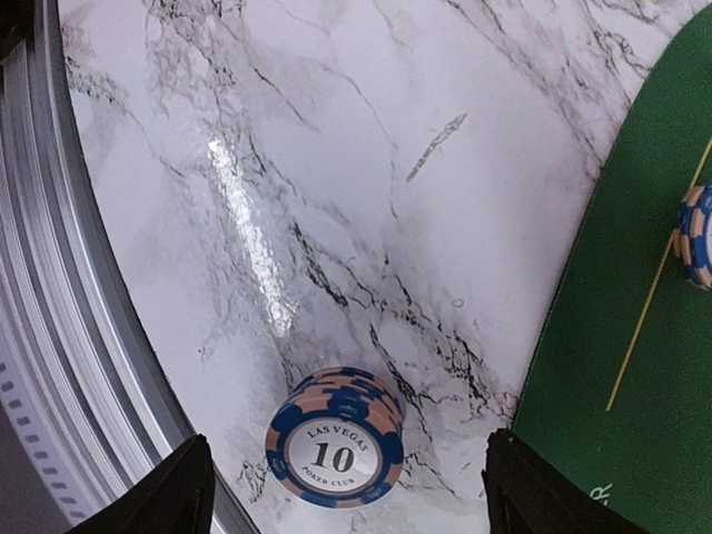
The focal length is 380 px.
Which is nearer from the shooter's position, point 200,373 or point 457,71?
point 457,71

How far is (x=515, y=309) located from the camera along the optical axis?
11.4 centimetres

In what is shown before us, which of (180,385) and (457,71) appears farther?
(180,385)

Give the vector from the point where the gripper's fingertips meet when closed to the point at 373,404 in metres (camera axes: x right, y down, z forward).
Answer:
(0.006, -0.014, 0.006)

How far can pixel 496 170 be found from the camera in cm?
11.0

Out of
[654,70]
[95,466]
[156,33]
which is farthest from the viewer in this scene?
[95,466]

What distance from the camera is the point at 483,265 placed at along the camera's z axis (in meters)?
0.114

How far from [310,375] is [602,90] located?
0.458 feet

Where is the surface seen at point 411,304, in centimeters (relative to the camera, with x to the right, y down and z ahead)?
(2.0, 1.2, 11.8)

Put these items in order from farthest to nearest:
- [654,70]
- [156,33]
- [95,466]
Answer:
[95,466] > [156,33] > [654,70]

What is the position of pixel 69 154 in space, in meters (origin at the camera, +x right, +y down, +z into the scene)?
(-0.117, -0.046, 0.128)

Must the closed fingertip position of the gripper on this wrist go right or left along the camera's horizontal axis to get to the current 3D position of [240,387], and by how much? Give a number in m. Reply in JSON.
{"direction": "left", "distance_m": 0.039}

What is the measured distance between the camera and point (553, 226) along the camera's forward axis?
11.0 cm

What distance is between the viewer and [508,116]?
107 mm

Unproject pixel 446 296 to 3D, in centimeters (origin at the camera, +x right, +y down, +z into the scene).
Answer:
(3.1, 1.0, 11.6)

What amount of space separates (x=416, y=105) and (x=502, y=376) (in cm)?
9.2

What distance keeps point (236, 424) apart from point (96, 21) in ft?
0.588

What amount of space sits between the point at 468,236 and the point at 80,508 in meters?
0.247

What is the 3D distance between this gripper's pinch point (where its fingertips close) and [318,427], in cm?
1.2

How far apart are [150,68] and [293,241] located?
0.088 metres

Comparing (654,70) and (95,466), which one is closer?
(654,70)

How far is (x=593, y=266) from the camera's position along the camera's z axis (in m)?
0.108

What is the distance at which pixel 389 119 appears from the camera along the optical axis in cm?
11.2

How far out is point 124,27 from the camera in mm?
118

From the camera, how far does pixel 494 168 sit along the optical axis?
0.110 metres

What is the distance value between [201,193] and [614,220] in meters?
0.139

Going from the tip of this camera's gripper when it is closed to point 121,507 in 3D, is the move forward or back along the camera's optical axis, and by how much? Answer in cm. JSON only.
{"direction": "back", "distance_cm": 3.8}
